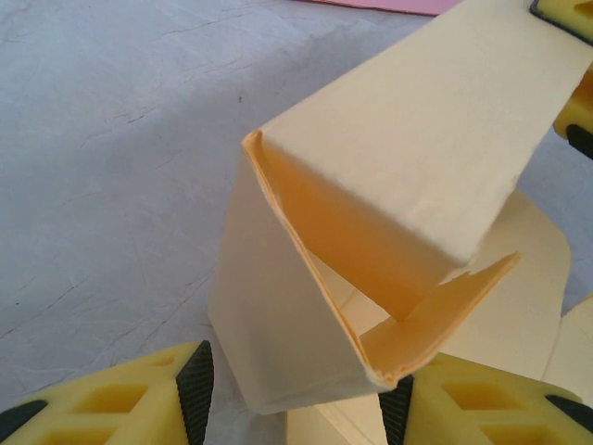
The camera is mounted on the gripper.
Can you tell how far pixel (297, 159) is from the camera? Answer in a sentence.
Its depth is about 0.063m.

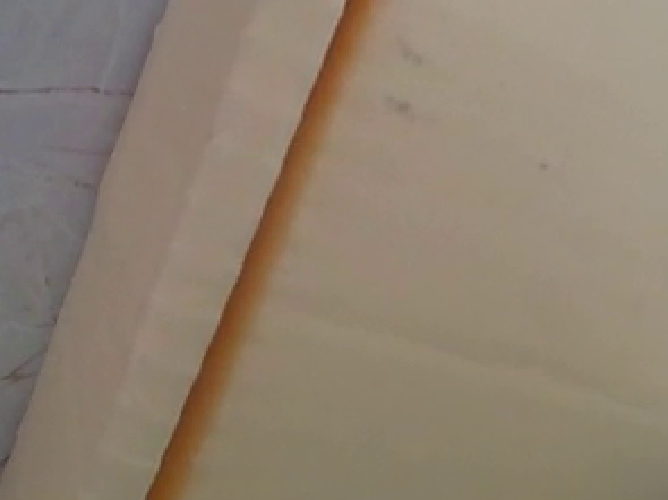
Can you tell how far pixel (216, 191) is from the camera? Answer in a sentence.
Its depth is about 0.073m.

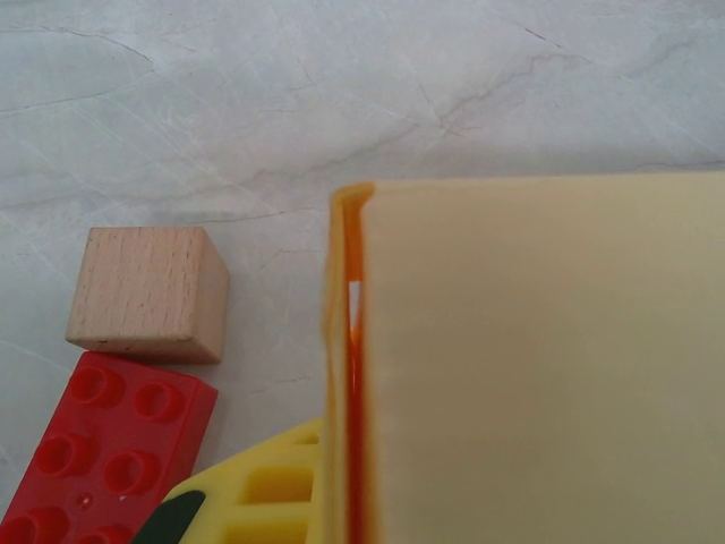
Can you tell how far pixel (144, 169) is from the camera? Answer in a sentence.
Its depth is about 0.156m.

